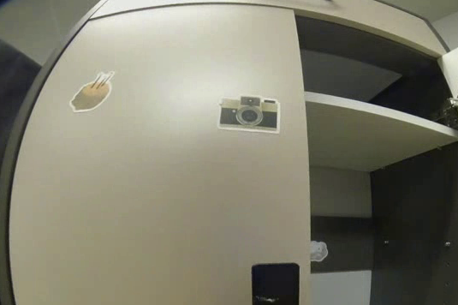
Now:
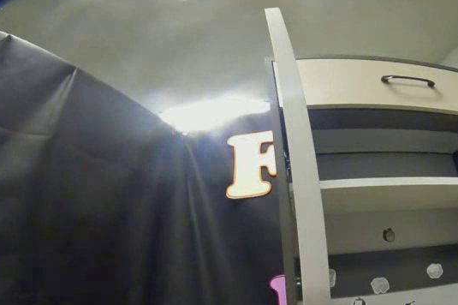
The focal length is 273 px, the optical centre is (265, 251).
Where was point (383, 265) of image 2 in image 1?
hidden
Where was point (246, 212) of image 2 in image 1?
hidden
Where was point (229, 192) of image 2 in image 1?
hidden
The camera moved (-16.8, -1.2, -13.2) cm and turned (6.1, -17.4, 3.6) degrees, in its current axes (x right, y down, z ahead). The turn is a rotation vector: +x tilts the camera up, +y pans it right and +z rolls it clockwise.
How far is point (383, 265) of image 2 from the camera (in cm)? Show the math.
Same point in image 1: hidden, so can't triangulate
Estimated depth ≈ 54.2 cm
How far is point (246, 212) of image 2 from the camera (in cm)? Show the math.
Same point in image 1: hidden, so can't triangulate
Estimated depth ≈ 69.9 cm
